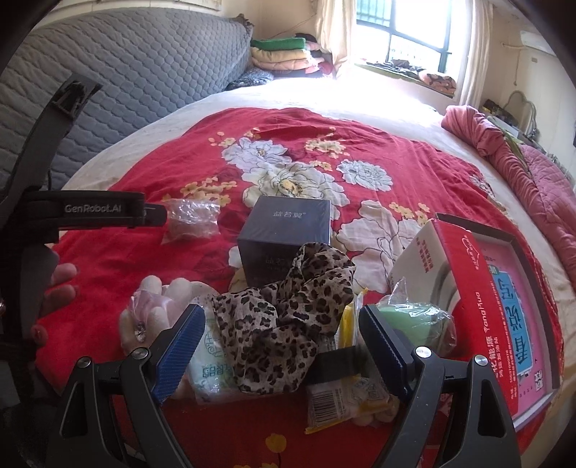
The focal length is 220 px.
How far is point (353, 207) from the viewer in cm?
29.2

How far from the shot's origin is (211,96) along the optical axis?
792mm

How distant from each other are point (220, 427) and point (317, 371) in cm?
9.0

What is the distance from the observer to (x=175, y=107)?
0.71 metres

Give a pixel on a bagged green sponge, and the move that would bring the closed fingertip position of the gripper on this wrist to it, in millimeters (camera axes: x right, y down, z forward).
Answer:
[414, 320], offset (77, 8, -18)

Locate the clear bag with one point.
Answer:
(191, 220)

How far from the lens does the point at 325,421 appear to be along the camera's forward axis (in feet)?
0.36

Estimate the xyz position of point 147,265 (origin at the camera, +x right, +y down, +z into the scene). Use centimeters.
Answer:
(-15.3, 2.2, 21.6)

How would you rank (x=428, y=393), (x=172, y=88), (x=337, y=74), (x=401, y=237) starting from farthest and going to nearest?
(x=337, y=74), (x=172, y=88), (x=401, y=237), (x=428, y=393)

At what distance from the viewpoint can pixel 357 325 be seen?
5.46 inches

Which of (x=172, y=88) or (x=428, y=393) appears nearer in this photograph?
(x=428, y=393)

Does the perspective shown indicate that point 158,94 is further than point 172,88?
No

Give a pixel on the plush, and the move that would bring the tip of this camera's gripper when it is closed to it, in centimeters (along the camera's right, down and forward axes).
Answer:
(158, 313), offset (-8.2, 0.7, -0.5)

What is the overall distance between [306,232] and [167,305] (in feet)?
0.39

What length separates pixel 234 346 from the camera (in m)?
0.13

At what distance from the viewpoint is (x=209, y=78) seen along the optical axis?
34.36 inches

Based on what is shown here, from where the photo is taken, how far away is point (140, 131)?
1.704ft

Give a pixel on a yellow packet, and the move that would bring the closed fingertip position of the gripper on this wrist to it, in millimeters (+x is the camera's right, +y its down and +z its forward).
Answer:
(338,400), offset (34, 62, -14)

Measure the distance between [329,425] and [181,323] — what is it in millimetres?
119

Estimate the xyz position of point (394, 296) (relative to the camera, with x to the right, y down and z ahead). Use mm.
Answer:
(73, 33, 131)

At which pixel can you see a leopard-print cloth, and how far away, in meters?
(288, 324), 0.128 meters

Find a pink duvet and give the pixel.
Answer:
[533,173]

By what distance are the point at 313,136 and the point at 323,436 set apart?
0.53m
